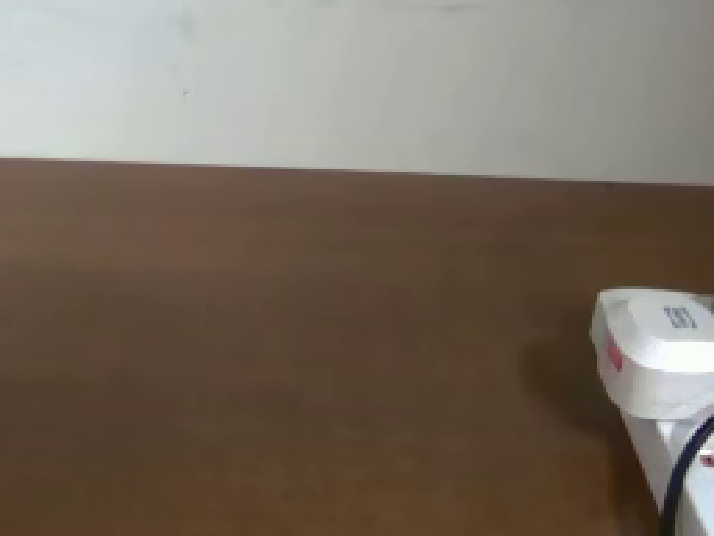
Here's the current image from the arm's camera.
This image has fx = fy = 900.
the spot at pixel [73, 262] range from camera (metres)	0.495
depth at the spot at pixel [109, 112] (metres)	0.606
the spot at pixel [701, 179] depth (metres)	0.648
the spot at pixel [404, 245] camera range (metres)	0.541
